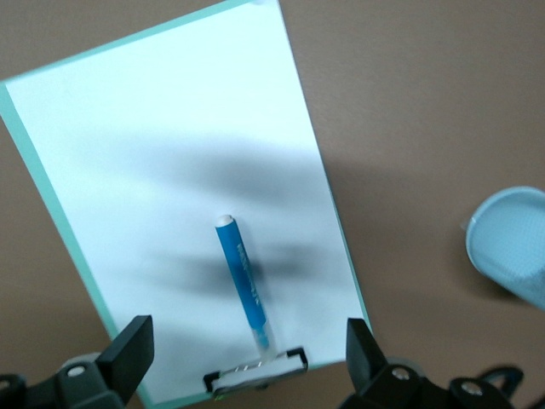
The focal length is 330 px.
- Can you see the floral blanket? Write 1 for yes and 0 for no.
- 0
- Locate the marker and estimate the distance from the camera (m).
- <243, 285>, 0.27 m
